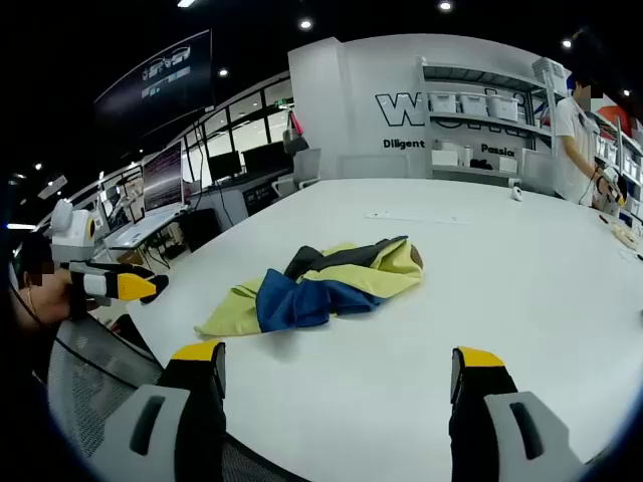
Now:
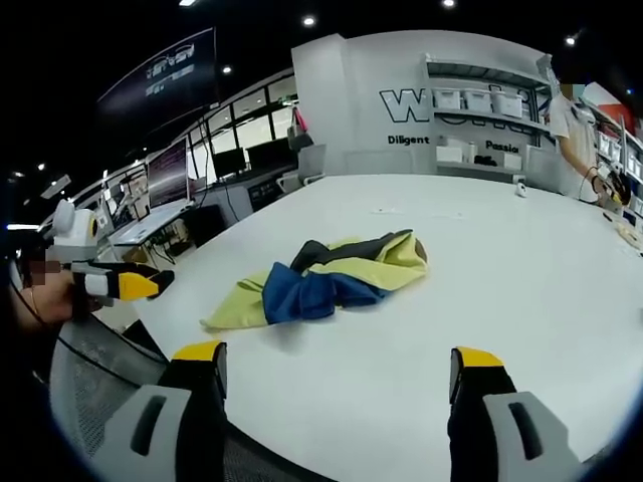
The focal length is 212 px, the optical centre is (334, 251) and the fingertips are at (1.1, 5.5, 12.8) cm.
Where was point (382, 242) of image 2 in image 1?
[377, 248]
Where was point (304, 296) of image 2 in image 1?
[297, 304]
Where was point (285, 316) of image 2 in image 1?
[280, 324]
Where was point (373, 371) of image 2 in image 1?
[368, 378]
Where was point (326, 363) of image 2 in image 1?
[320, 370]
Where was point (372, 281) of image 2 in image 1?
[366, 289]
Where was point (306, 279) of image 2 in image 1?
[300, 286]
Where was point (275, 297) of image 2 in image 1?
[269, 304]
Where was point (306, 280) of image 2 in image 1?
[300, 287]
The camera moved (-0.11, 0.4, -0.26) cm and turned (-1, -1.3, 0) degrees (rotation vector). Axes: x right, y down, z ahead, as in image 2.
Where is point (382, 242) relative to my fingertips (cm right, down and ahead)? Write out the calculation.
Match in image 1: (377, 248)
Lens distortion: small
With the camera's turn undone = (377, 248) rotated by (1, 1.3, 0) degrees = (382, 244)
Shift in y = 244 - 242 = 2 px, too small to triangulate
Estimated depth ≈ 32.3 cm
Right of the camera = (x - centre x) * depth / focal length = (382 - 334) * 32.3 / 212 = 7.3 cm
Down from the camera = (y - centre y) * depth / focal length = (242 - 251) * 32.3 / 212 = -1.4 cm
Offset = (right, down, depth) - fingertips = (7.3, -1.4, 32.3) - (1.1, 5.5, 12.8) = (6.2, -6.9, 19.5) cm
Between the fingers? no
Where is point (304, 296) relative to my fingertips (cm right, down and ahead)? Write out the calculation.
Match in image 1: (297, 304)
Lens distortion: small
With the camera's turn undone = (297, 304) rotated by (1, 1.3, 0) degrees = (302, 300)
Shift in y = 300 - 296 = 4 px, too small to triangulate
Estimated depth ≈ 28.3 cm
Right of the camera ≈ -4.1 cm
Down from the camera ≈ 6.2 cm
Offset = (right, down, depth) - fingertips = (-4.1, 6.2, 28.3) - (1.1, 5.5, 12.8) = (-5.2, 0.7, 15.5) cm
Between the fingers? no
